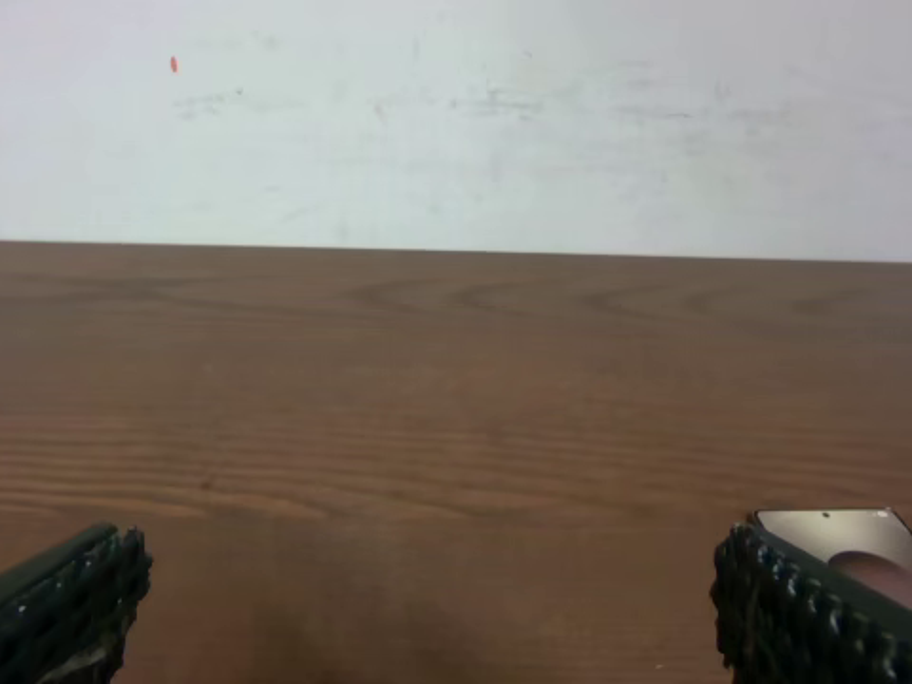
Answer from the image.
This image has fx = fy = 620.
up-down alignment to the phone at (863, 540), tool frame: Down: 0.152 m.
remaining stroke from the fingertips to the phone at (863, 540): 0.162 m.
